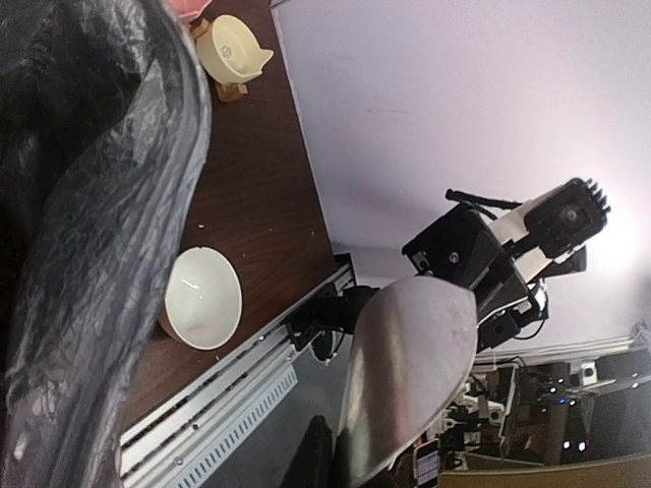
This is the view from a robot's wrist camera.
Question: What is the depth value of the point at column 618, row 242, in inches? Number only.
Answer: 22.8

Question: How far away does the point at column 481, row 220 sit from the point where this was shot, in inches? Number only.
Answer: 8.2

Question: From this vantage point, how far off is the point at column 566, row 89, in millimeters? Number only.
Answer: 550

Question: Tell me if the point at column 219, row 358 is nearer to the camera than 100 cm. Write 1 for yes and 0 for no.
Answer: 1

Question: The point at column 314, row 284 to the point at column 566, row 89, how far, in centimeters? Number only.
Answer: 68.4

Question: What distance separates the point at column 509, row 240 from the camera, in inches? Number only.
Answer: 8.1

